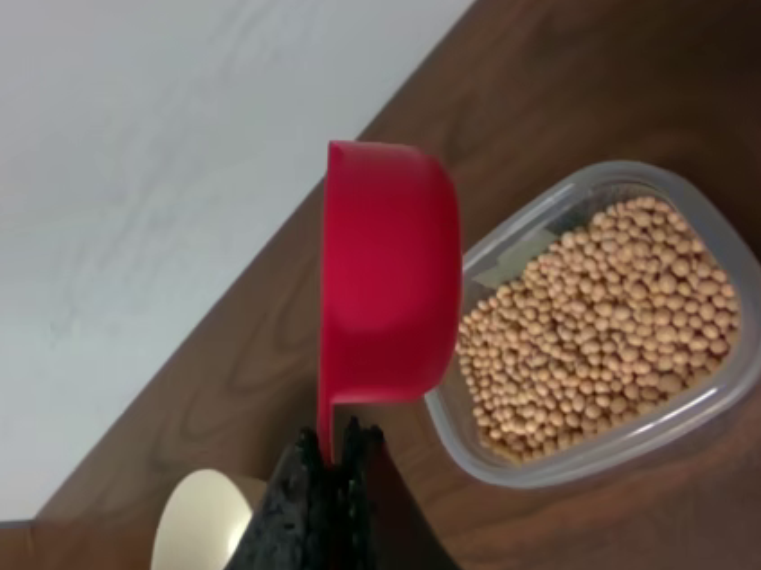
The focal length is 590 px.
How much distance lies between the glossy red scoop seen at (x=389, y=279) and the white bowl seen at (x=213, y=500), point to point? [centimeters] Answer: 40.3 cm
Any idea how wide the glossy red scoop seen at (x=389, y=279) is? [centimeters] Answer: 2.3 cm
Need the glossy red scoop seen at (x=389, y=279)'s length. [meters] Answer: 0.044 m
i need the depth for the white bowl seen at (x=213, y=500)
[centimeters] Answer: 44.4 cm
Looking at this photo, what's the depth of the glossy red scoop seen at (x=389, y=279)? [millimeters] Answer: 92 mm
